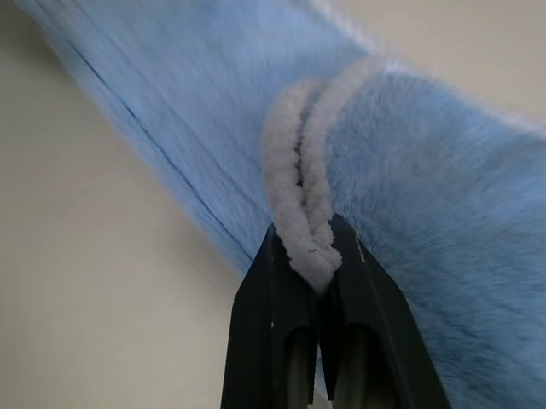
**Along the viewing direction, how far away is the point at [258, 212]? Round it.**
10 cm

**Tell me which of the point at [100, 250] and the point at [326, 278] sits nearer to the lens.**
the point at [326, 278]

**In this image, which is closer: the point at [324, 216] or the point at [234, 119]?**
the point at [324, 216]

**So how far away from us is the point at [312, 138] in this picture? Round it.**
9 cm

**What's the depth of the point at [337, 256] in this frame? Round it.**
7 cm

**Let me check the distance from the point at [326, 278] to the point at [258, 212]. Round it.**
4 cm

